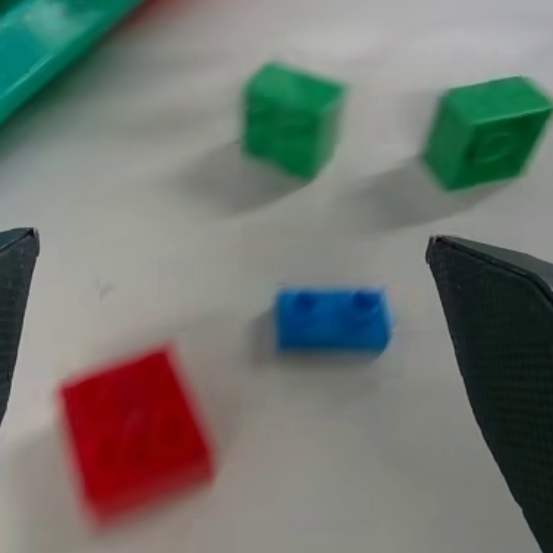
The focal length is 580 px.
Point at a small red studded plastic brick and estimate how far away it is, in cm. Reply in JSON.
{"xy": [140, 449], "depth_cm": 13.4}
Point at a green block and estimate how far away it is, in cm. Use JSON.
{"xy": [489, 126], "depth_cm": 18.6}
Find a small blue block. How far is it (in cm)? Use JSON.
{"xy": [316, 320], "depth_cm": 16.4}
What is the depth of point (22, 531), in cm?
13.5
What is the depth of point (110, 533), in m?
0.13
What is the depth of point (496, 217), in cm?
19.1
